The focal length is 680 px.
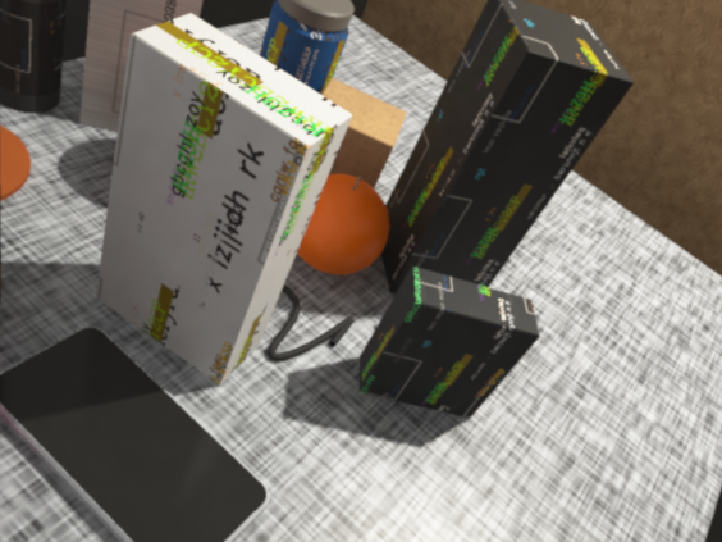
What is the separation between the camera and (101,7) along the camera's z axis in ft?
1.472

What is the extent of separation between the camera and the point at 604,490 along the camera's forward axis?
0.443 m

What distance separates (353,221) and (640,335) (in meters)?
0.286

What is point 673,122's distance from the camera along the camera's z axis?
74.9cm

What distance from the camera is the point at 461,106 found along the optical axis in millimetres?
434

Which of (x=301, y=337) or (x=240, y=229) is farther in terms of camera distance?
(x=301, y=337)

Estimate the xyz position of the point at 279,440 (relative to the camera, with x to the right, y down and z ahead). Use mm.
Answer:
(-46, 95, 383)

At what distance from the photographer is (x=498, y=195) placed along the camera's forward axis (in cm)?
44.4

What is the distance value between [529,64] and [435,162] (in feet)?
0.330

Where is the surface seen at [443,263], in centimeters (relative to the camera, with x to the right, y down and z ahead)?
(5.9, -0.5, 48.4)

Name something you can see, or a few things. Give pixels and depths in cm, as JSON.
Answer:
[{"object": "phone", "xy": [129, 454], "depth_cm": 33.8}, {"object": "box", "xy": [446, 344], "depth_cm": 39.2}]

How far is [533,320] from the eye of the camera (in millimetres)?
393

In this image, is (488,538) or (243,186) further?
(488,538)

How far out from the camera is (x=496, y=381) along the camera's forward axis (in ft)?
1.362

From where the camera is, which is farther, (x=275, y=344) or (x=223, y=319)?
(x=275, y=344)

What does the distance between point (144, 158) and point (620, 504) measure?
1.174ft

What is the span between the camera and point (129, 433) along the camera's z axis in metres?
0.345

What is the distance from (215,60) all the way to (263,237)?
0.081 m
